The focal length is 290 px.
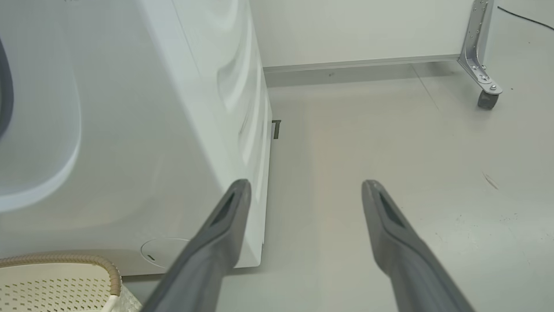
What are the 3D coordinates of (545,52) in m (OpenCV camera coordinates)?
(0.856, -0.332, 0.840)

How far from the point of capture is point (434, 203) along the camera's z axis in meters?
0.51

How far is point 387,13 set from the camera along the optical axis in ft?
2.26

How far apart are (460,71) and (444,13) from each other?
0.22 meters

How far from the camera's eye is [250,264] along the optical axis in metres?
0.43

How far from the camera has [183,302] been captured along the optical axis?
61 millimetres

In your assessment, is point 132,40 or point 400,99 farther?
point 400,99

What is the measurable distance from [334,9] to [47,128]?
0.65 meters

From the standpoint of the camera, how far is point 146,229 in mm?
358

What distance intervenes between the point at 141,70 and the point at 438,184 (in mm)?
540

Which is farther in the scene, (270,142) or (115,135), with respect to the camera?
(270,142)

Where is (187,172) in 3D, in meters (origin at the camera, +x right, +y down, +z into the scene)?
(-0.087, 0.016, 0.286)

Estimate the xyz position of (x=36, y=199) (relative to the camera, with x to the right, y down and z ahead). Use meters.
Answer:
(-0.261, 0.048, 0.317)

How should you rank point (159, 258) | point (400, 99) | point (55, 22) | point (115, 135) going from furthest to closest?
point (400, 99) → point (159, 258) → point (115, 135) → point (55, 22)

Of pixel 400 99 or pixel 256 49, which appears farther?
pixel 400 99

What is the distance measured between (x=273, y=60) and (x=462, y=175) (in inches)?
21.72

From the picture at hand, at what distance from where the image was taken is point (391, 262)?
0.08 m

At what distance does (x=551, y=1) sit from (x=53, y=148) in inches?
69.31

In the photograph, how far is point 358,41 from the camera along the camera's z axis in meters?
0.75

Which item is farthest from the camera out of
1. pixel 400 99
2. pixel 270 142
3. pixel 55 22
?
pixel 400 99

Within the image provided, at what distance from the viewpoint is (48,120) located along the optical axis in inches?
10.39

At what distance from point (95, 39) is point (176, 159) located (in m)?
0.12

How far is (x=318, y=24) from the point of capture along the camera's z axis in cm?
72.3
